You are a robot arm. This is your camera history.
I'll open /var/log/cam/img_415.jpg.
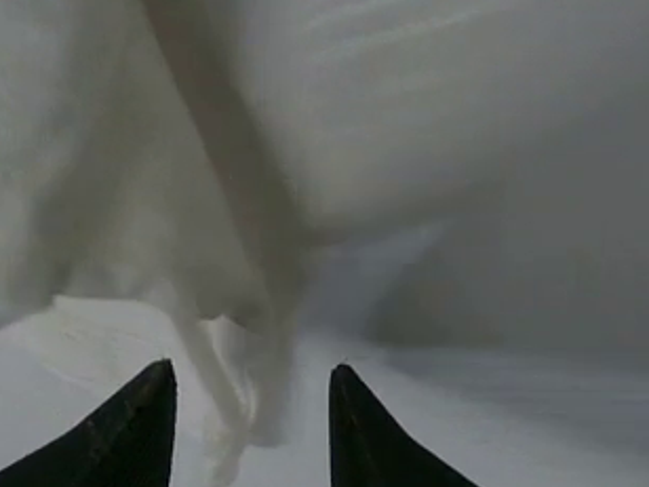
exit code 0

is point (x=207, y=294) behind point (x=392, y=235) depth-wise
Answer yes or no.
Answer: yes
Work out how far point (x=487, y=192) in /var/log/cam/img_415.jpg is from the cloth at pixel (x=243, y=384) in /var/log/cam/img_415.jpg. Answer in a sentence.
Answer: They're about 7.7 cm apart.
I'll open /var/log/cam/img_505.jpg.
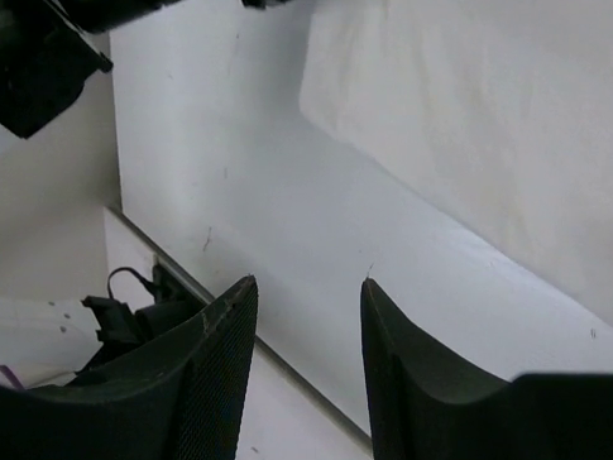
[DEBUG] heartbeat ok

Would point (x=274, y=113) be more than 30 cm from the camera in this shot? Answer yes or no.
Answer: yes
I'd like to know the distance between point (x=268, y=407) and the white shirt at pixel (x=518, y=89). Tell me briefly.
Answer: About 43.2 cm.
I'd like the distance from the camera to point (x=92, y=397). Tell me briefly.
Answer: Roughly 6.2 cm.
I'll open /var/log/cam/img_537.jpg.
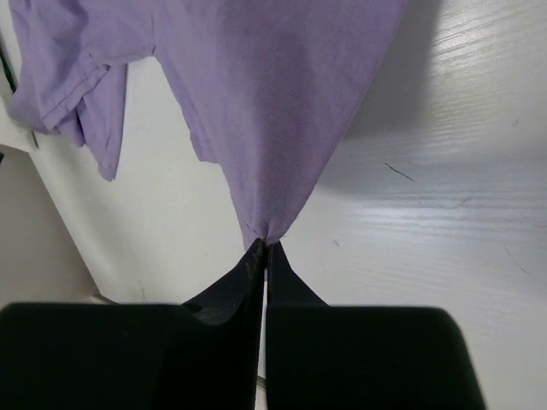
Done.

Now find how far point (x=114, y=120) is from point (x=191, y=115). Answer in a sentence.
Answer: That's roughly 14.6 cm.
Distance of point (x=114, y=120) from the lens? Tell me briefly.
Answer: Approximately 36.2 cm.
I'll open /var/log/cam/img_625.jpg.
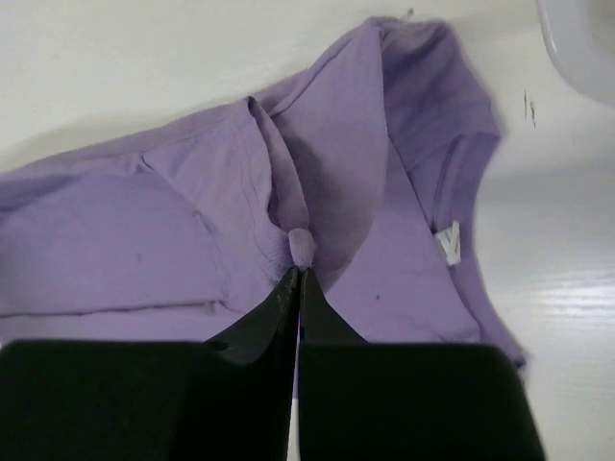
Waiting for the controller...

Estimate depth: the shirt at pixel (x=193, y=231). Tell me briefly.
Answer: 35.6 cm or so.
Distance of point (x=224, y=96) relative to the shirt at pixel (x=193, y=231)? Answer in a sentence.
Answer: It comes to 12.8 cm.
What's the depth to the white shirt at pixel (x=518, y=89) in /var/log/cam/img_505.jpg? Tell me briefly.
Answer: Depth: 26.3 cm.
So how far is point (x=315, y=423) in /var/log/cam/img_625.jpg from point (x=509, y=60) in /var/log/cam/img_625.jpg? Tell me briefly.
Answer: Just about 26.3 cm.
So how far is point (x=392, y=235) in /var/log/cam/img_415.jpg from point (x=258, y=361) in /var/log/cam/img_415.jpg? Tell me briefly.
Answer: Roughly 5.0 cm in a straight line.
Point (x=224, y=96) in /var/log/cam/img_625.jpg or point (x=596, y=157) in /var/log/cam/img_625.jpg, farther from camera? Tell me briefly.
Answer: Probably point (x=224, y=96) in /var/log/cam/img_625.jpg.
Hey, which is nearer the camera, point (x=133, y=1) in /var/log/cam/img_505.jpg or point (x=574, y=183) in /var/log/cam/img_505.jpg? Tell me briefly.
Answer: Should be point (x=574, y=183) in /var/log/cam/img_505.jpg.
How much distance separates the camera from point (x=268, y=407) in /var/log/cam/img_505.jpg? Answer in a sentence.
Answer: The depth is 55.8 cm.
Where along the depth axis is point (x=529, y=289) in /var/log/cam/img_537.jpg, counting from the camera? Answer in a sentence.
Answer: Point (x=529, y=289) in /var/log/cam/img_537.jpg sits about 16.4 cm away.
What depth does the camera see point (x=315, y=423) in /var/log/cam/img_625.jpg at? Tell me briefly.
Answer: Maybe 3.0 cm.
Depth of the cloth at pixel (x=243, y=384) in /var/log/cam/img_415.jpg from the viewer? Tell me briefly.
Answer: Somewhere near 17.6 cm.
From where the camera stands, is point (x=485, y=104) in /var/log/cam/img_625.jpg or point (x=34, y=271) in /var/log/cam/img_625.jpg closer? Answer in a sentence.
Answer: Point (x=485, y=104) in /var/log/cam/img_625.jpg is the nearer one.
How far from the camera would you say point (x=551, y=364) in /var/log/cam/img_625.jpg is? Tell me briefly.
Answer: Roughly 26.8 cm.
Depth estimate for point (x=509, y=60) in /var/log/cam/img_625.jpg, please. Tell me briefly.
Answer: Somewhere near 23.1 cm.
